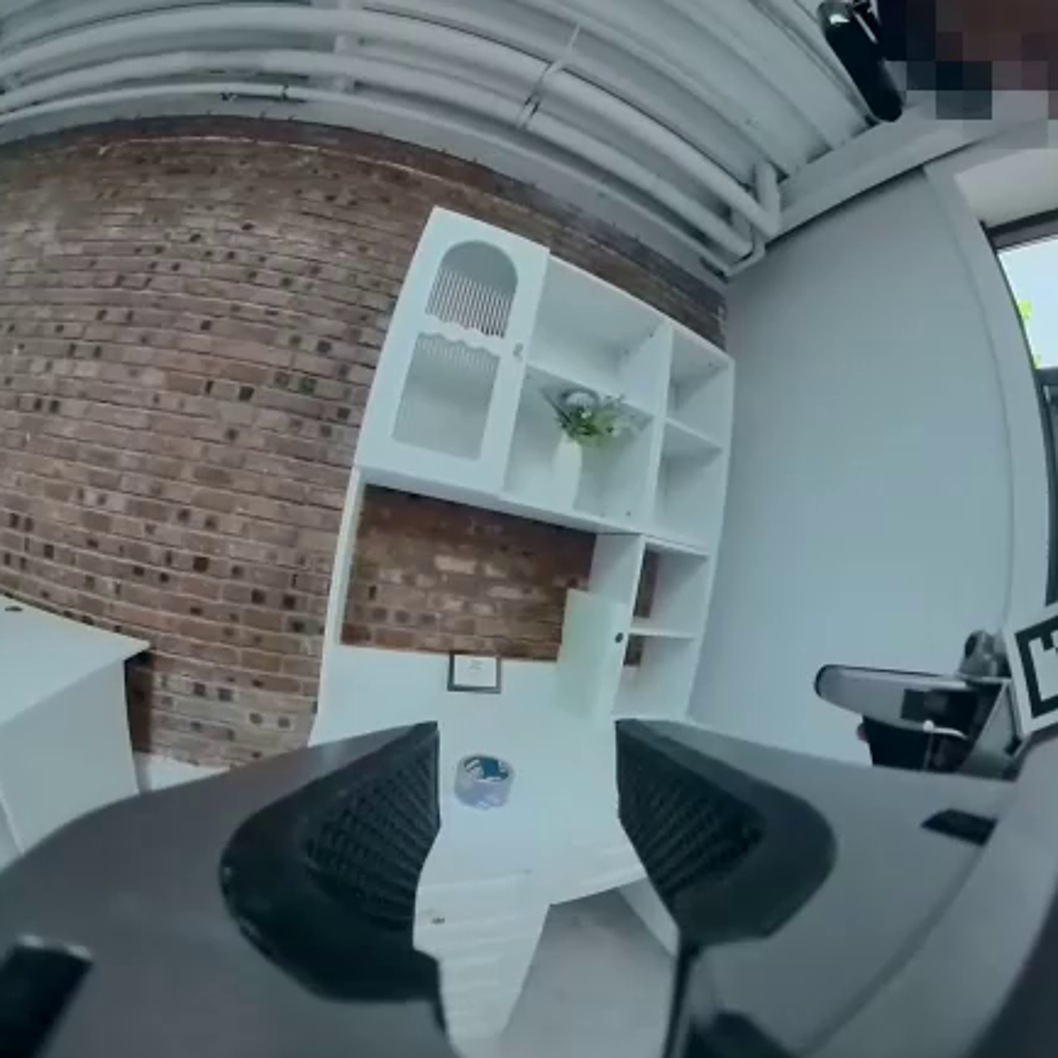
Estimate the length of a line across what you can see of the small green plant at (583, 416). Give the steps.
True span: about 15.4 cm
Edge pixels: (561, 424), (619, 405)
Span in pixels = sqrt((619 - 561)^2 + (424 - 405)^2) = 61 px
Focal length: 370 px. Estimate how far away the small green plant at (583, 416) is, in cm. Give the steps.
Distance from the camera = focal length * true span / span in pixels = 370 * 15.4 / 61 = 93.4 cm
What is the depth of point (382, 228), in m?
0.975
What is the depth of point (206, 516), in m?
0.838
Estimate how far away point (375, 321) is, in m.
0.991
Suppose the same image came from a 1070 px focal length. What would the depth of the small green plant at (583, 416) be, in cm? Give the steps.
Distance from the camera = focal length * true span / span in pixels = 1070 * 15.4 / 61 = 270.1 cm
